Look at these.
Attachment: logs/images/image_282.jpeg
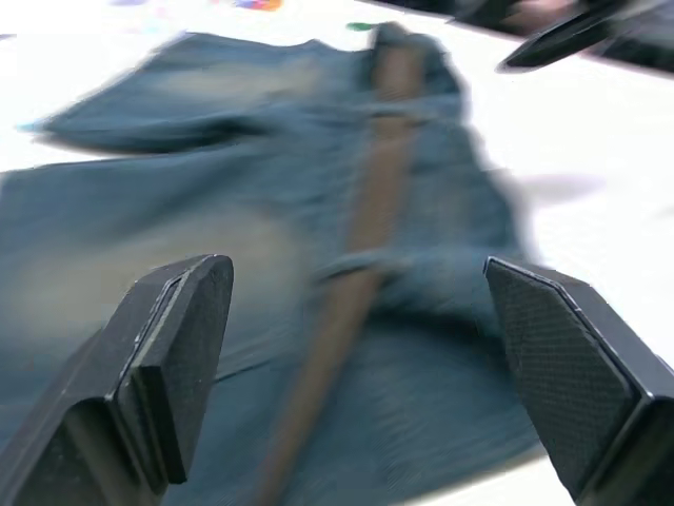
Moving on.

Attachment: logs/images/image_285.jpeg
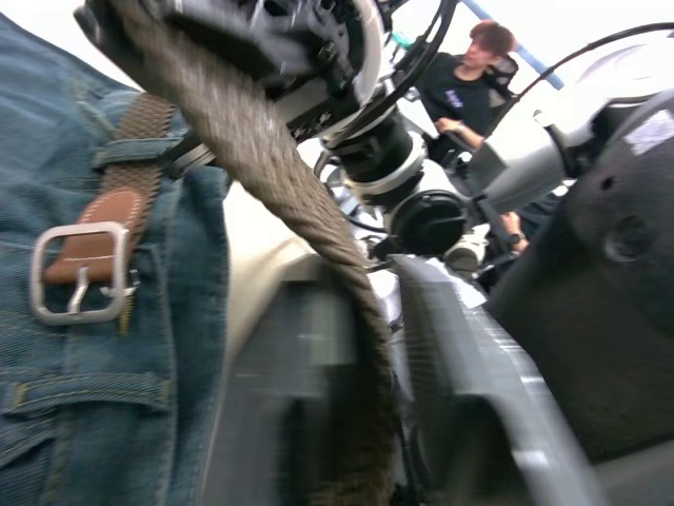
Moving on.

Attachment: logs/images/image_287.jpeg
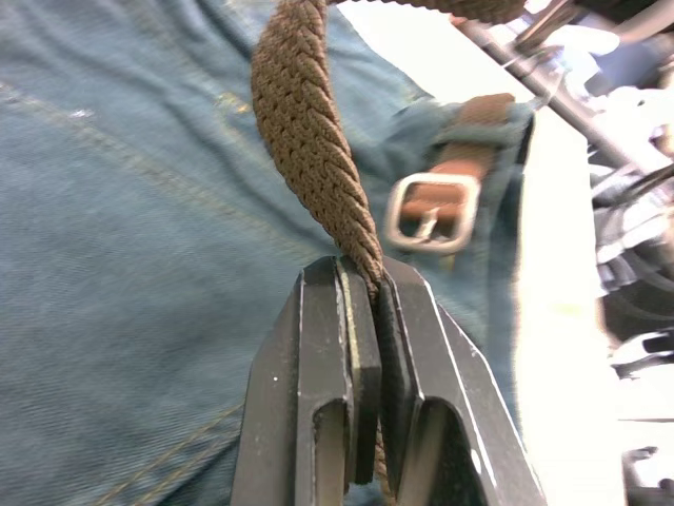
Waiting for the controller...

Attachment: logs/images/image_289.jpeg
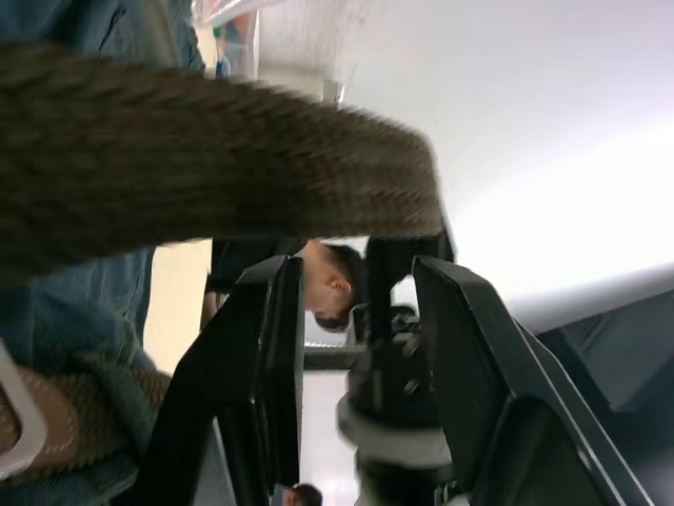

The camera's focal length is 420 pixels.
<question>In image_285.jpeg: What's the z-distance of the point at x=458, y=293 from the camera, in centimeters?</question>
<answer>Approximately 7 cm.</answer>
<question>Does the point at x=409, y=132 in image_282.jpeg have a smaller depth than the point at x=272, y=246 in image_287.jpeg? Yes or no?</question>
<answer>No.</answer>
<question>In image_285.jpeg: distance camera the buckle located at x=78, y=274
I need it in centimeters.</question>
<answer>Approximately 18 cm.</answer>
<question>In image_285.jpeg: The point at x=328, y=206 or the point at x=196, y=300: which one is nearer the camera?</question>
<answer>The point at x=328, y=206.</answer>
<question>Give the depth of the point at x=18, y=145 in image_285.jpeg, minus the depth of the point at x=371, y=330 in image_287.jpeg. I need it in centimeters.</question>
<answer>17 cm.</answer>
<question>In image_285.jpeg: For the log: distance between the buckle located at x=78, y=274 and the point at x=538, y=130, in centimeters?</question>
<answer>Approximately 32 cm.</answer>
